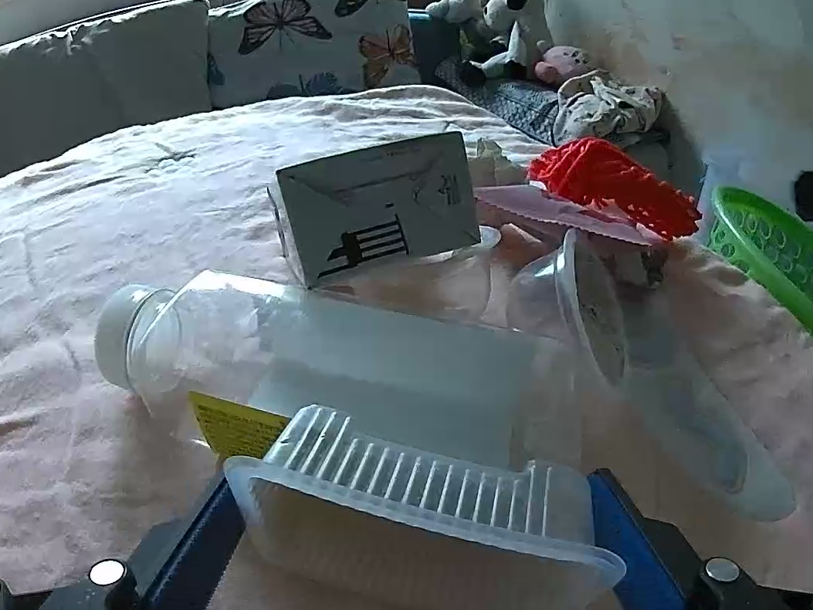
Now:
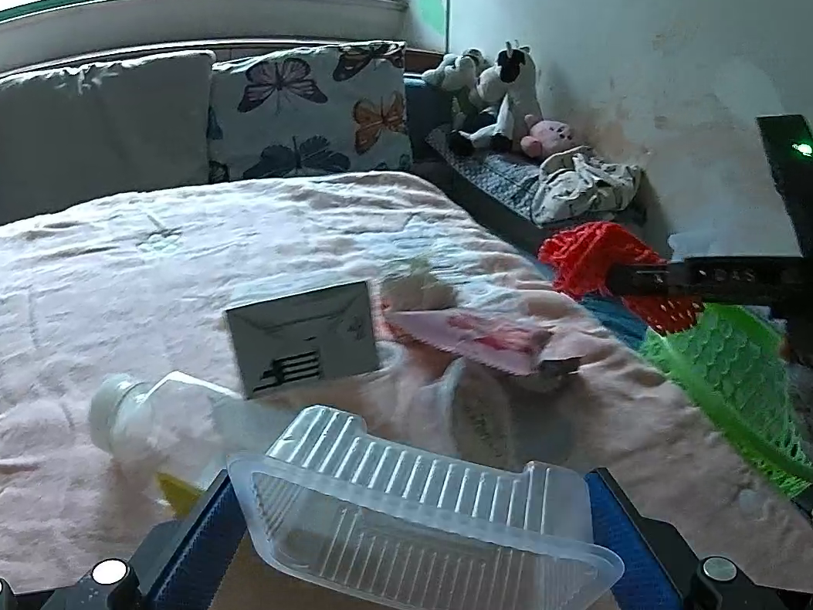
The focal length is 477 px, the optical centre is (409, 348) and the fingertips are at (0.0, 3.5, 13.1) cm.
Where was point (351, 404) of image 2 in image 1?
[427, 304]
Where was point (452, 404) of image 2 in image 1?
[574, 278]
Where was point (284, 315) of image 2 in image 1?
[354, 176]
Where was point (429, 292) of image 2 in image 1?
[502, 174]
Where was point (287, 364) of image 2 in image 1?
[362, 238]
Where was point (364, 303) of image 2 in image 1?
[455, 158]
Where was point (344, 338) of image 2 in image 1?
[432, 203]
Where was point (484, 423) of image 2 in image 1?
[596, 313]
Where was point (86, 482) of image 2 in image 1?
[98, 431]
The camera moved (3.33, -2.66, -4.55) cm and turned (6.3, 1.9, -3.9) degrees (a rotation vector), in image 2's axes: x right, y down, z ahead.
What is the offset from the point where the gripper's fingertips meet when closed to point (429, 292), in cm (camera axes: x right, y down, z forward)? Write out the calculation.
Same point in image 1: (502, 174)
Lens distortion: too large to triangulate
Depth by eye: about 28.8 cm
Right of the camera = (x - centre x) * depth / focal length = (429 - 409) * 28.8 / 477 = 1.2 cm
Down from the camera = (y - centre y) * depth / focal length = (292 - 348) * 28.8 / 477 = -3.4 cm
From the fingertips = (right, down, depth) - fingertips = (1.2, -3.4, 28.8) - (0.0, 3.5, 13.1) = (1.2, -6.9, 15.7) cm
Is that point where the fingertips would close? no
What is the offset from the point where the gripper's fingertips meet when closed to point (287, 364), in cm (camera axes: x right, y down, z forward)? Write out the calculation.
Same point in image 1: (362, 238)
Lens distortion: small
With the camera's turn undone = (362, 238) rotated by (-6.3, -1.9, 3.9) degrees = (353, 288)
Parallax in y = 288 - 364 = -76 px
Pixels from centre = 288 - 348 = -60 px
Depth = (focal length * move down - pixels from centre * move ahead) / parallax = (477 * (-2.66) - (-60) * (-4.55)) / (-76) = (-1268.82 - 273) / (-76) = -1541.82 / (-76) = 20.3 cm
Right of the camera = (x - centre x) * depth / focal length = (287 - 409) * 20.3 / 477 = -5.2 cm
Down from the camera = (y - centre y) * depth / focal length = (364 - 348) * 20.3 / 477 = 0.7 cm
From the fingertips = (right, down, depth) - fingertips = (-5.2, 0.7, 20.3) - (0.0, 3.5, 13.1) = (-5.2, -2.8, 7.2) cm
Is that point where the fingertips would close? no
